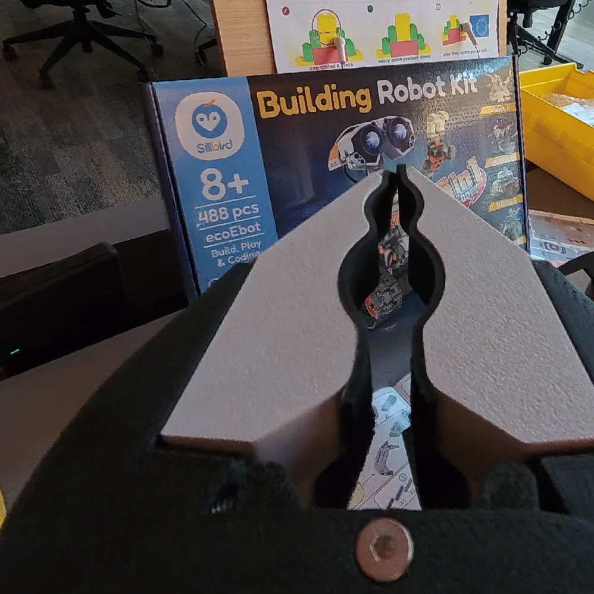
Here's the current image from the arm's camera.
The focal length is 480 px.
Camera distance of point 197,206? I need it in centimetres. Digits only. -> 33.4
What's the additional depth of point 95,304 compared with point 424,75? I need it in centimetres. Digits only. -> 10.1
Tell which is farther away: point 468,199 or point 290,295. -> point 468,199
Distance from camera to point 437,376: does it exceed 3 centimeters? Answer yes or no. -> Yes
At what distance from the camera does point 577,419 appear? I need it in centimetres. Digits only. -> 6.4
